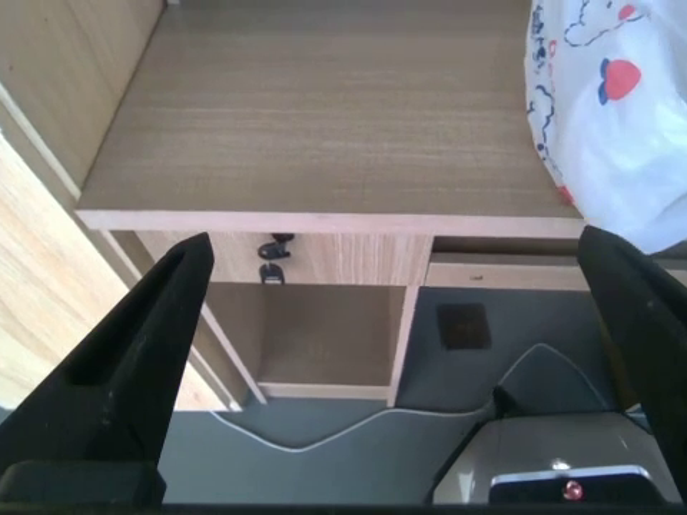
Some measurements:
- I'd like the distance from the camera to point column 22, row 288.
1. 54 cm
2. 113 cm
- 1
- I'd like the distance from the camera to point column 110, row 130.
1. 12 cm
2. 19 cm
3. 46 cm
4. 29 cm
- 3
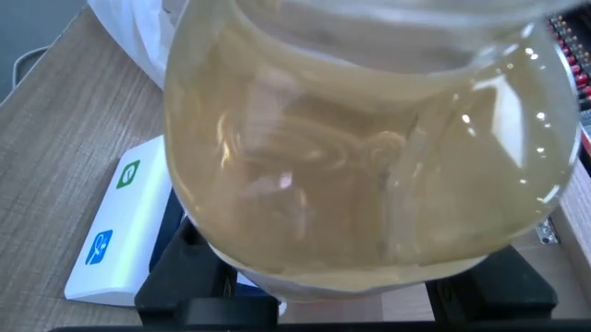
- I'd like the distance from the camera to point column 109, row 237.
1. 29 cm
2. 105 cm
3. 56 cm
4. 16 cm
- 4
- I'd like the distance from the camera to point column 42, row 212.
1. 32 cm
2. 62 cm
3. 122 cm
4. 16 cm
- 4
